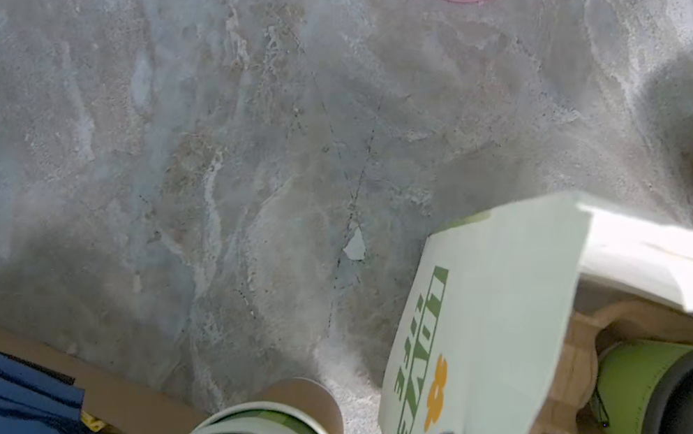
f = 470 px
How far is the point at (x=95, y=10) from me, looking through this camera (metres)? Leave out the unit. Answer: 0.364
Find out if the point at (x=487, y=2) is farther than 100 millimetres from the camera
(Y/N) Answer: Y
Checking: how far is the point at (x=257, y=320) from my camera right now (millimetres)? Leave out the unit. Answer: 344
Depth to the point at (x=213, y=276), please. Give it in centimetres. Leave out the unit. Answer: 34.9
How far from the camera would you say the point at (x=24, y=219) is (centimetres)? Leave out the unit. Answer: 36.4
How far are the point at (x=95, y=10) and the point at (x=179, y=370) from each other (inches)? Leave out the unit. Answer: 9.3
